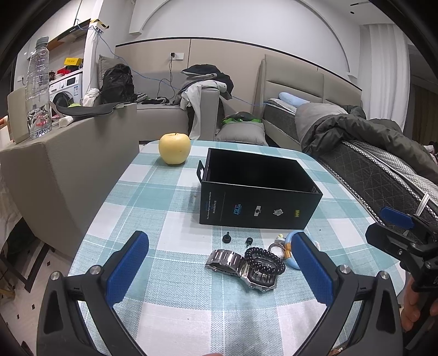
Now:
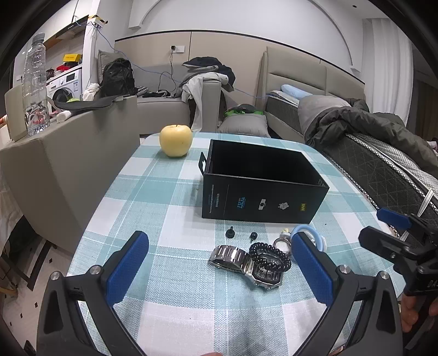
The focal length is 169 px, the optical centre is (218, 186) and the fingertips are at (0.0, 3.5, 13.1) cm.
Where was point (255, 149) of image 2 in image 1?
[252, 158]
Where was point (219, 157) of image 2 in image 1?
[216, 165]
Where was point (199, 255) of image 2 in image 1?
[196, 258]
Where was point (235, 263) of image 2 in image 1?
[231, 266]
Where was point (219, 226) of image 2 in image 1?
[216, 232]
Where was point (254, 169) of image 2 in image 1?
[250, 177]
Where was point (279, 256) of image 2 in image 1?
[274, 260]
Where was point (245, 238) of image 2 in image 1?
[241, 243]
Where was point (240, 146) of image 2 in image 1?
[237, 155]
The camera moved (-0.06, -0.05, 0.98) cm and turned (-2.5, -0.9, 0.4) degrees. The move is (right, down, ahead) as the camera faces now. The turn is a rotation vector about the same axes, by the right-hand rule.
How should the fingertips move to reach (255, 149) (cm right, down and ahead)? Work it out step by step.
Same point in image 1: (252, 158)
Lens distortion: small
Corrected for the turn = (252, 158) rotated by (2.5, 0.9, -0.4) degrees = (255, 150)
Disparity in y = 150 − 149 = 1 px, too small to triangulate
Depth ≈ 29.4 cm
Right of the camera ≈ 6.6 cm
Down from the camera ≈ -6.6 cm
Offset = (right, down, depth) − fingertips = (6.6, -6.6, 29.4) − (0.0, 3.5, 13.1) = (6.6, -10.1, 16.3) cm
Between the fingers? no
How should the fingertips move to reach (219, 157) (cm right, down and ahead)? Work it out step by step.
Same point in image 1: (216, 165)
Lens distortion: small
Corrected for the turn = (216, 165) rotated by (2.5, 0.9, -0.4) degrees = (218, 157)
Disparity in x = 218 − 219 = -1 px, too small to triangulate
Depth ≈ 30.2 cm
Right of the camera = (x − centre x) × depth / focal length = (219 − 218) × 30.2 / 169 = 0.2 cm
Down from the camera = (y − centre y) × depth / focal length = (157 − 186) × 30.2 / 169 = -5.2 cm
Offset = (right, down, depth) − fingertips = (0.2, -5.2, 30.2) − (0.0, 3.5, 13.1) = (0.2, -8.7, 17.1) cm
Between the fingers? no
